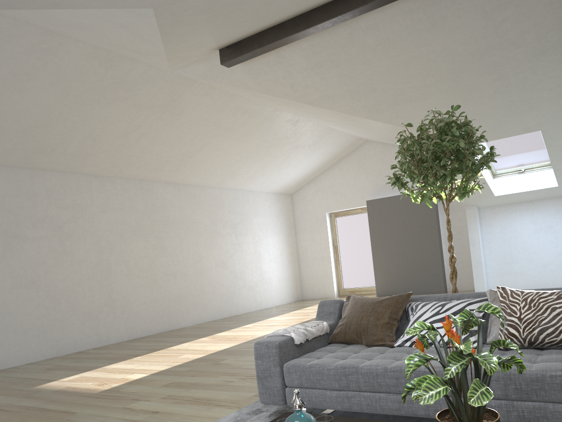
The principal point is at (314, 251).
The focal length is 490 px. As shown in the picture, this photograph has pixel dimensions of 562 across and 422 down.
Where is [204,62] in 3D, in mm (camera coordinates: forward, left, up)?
(6225, 1402, 2407)

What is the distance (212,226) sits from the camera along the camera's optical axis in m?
10.2

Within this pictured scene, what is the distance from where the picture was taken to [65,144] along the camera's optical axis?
22.7ft

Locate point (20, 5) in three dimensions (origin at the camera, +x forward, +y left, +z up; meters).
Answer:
(2.41, 1.45, 1.22)

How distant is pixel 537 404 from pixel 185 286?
799 cm

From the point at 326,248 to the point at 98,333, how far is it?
605 cm

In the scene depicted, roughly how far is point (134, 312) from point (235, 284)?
264 cm

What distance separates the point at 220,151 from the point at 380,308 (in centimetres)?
659

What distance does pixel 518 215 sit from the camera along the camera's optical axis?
910 cm

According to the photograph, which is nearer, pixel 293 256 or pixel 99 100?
pixel 99 100

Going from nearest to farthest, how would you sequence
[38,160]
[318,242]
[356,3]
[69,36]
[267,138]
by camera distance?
[356,3] → [69,36] → [38,160] → [267,138] → [318,242]

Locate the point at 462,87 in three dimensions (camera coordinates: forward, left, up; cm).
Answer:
(622, -188, 209)

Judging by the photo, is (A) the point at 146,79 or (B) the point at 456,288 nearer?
(B) the point at 456,288

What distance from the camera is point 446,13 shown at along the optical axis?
5141 mm

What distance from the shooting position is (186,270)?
944cm

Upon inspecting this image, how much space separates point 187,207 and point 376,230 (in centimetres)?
426

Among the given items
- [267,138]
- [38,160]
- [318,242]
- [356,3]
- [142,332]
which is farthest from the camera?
[318,242]

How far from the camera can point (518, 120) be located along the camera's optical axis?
22.1ft

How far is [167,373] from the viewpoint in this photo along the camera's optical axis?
503 cm

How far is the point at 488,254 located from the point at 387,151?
347 centimetres

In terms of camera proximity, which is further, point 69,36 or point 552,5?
point 69,36

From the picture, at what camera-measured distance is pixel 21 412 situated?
409 centimetres

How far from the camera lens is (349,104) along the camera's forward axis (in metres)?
6.77
